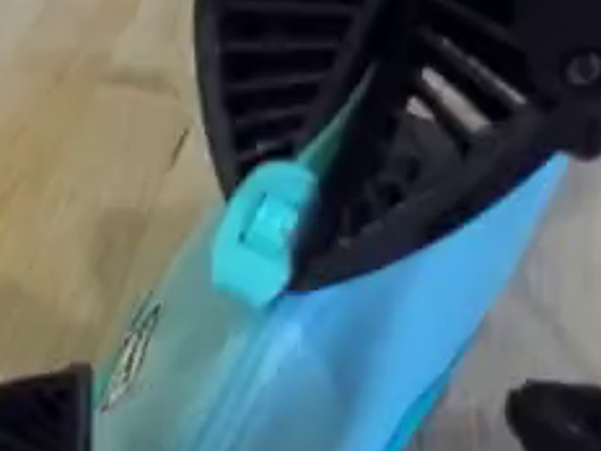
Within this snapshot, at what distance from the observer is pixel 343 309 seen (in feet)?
0.68

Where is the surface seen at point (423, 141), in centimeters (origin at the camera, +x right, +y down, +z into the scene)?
(2.2, -1.5, 18.4)

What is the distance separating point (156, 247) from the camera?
1.211ft

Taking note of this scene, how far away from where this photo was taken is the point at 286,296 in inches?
7.71

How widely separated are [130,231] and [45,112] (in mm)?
83

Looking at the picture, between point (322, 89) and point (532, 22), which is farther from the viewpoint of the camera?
point (322, 89)

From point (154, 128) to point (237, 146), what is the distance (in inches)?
9.31

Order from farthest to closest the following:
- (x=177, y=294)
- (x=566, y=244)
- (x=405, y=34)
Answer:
(x=566, y=244), (x=177, y=294), (x=405, y=34)

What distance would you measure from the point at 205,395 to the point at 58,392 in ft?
0.16

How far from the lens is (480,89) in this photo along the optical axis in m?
0.17

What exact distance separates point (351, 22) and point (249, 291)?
0.05 m

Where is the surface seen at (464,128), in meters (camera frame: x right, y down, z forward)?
(0.028, -0.017, 0.177)

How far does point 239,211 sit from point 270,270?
1.3 cm

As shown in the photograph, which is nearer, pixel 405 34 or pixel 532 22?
pixel 532 22

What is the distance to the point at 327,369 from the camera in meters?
0.20

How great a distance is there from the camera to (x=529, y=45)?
0.16 m

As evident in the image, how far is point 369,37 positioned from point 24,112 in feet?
0.87

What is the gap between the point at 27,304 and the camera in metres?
0.33

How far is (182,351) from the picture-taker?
0.697 ft

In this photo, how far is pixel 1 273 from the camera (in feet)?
1.12

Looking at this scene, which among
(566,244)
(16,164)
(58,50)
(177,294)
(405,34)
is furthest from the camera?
(58,50)

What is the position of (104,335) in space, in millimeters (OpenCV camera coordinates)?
(-69, 39, 331)
